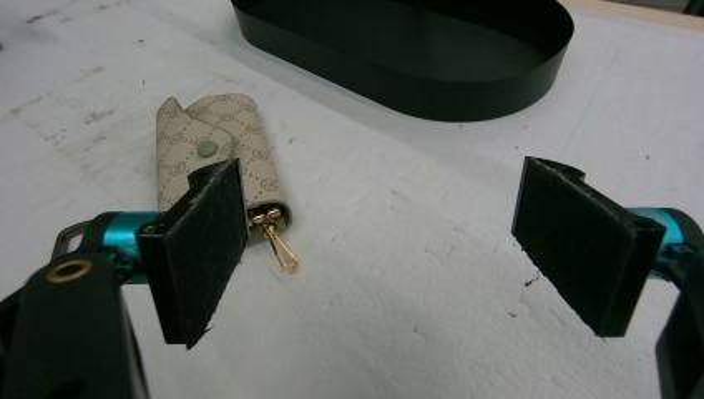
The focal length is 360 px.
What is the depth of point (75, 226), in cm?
19.2
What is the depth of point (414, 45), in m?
0.292
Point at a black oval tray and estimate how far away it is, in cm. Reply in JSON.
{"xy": [430, 57], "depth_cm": 27.9}
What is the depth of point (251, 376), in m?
0.140
